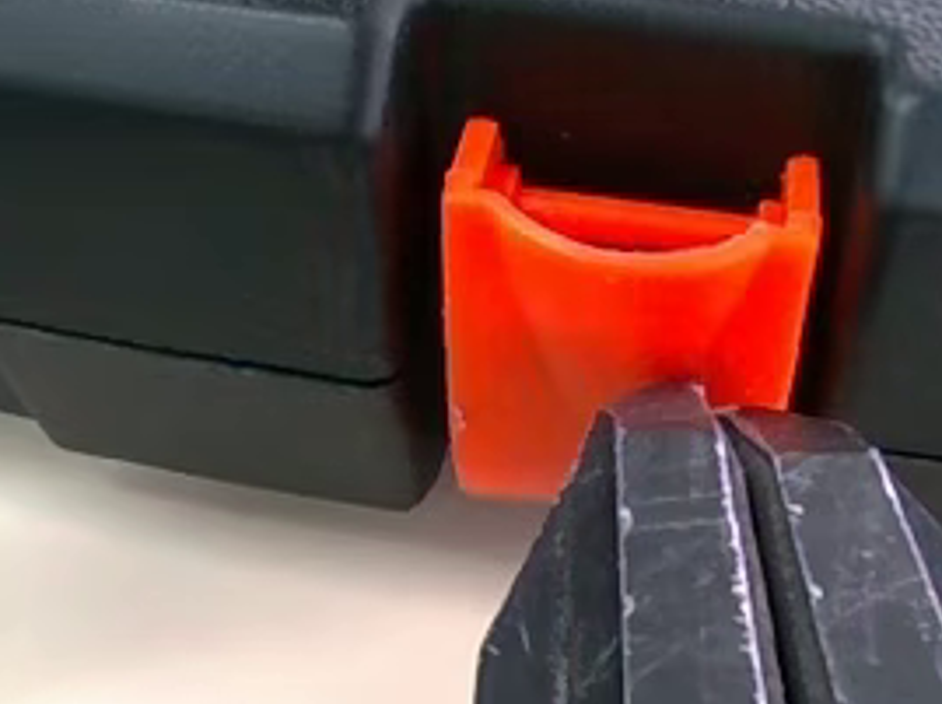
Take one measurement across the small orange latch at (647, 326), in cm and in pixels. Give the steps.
Real size ≈ 2.5 cm
Edges: (442, 302), (800, 345)
Apparent size = √((800 - 442)² + (345 - 302)²) = 361 px
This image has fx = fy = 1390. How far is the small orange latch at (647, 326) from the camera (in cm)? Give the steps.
Distance from the camera = focal length × real size / apparent size = 1390 × 2.5 / 361 = 9.6 cm
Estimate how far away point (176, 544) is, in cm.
14.1
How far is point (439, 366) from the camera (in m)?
0.118
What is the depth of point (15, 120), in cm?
10.1
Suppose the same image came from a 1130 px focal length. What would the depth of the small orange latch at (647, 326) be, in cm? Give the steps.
Distance from the camera = focal length × real size / apparent size = 1130 × 2.5 / 361 = 7.8 cm
